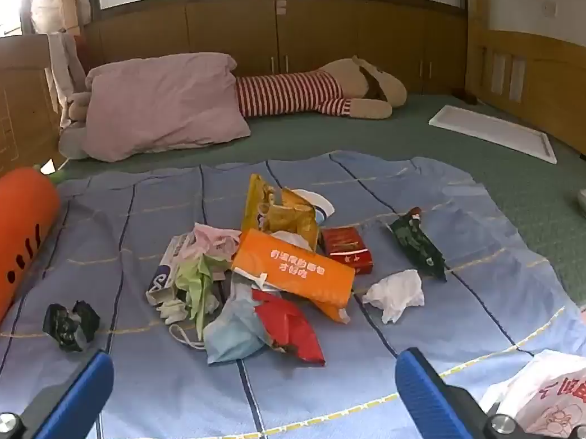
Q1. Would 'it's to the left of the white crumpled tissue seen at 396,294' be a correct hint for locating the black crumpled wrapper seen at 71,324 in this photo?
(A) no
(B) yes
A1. (B)

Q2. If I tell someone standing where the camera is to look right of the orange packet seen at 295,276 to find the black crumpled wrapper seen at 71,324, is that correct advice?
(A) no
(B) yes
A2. (A)

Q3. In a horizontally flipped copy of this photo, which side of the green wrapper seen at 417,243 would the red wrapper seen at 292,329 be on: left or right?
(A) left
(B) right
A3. (B)

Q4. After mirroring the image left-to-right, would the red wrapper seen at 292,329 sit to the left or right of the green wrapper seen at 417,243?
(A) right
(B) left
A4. (A)

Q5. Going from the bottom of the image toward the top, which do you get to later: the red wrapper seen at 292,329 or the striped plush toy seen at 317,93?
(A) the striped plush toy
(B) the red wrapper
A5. (A)

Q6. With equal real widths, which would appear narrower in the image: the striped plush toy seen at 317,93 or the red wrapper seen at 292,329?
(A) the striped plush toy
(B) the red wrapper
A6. (A)

